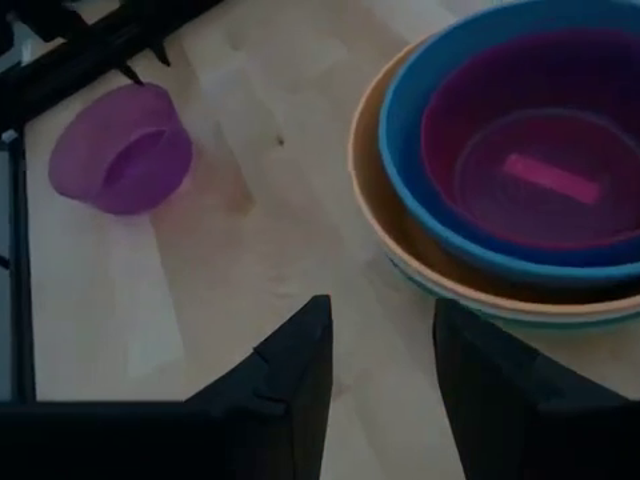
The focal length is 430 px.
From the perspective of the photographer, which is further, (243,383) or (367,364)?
(367,364)

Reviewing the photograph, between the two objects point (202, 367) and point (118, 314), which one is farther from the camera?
point (118, 314)

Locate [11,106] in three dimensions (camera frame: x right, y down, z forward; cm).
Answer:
(-33.9, -14.7, 48.3)

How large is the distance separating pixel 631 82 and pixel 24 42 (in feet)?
2.165

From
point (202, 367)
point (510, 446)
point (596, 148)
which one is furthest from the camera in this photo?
point (202, 367)

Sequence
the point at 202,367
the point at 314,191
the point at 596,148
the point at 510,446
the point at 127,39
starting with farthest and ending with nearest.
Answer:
1. the point at 127,39
2. the point at 314,191
3. the point at 202,367
4. the point at 596,148
5. the point at 510,446

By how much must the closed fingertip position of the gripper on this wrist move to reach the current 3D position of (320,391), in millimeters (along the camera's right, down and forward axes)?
(-14, 11, -25)

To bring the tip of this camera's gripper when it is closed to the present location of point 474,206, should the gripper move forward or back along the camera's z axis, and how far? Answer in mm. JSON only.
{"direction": "forward", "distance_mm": 111}

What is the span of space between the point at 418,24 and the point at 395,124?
0.208m

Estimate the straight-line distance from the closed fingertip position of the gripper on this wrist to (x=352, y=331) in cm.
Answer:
15.3

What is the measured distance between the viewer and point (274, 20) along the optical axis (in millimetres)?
439

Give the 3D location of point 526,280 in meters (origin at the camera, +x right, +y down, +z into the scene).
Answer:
(0.078, 0.015, 0.160)

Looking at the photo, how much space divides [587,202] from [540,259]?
0.066 m

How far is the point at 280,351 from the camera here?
7.5 centimetres

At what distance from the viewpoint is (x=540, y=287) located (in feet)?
0.530

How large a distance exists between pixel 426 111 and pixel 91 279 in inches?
11.33

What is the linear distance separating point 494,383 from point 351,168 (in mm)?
148

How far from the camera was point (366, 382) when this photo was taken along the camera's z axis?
24.1 centimetres

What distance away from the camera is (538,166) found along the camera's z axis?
0.221 meters

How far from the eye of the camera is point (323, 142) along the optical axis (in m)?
0.337

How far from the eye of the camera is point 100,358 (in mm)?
309

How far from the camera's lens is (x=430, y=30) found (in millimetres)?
358

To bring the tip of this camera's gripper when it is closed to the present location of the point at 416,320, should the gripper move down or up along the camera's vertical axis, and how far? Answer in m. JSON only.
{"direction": "down", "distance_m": 0.028}

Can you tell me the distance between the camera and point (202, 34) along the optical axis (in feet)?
1.545

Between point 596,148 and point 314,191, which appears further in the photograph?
point 314,191

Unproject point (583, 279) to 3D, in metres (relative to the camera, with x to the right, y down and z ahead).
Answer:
(0.093, 0.014, 0.148)

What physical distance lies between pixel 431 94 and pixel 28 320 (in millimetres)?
349
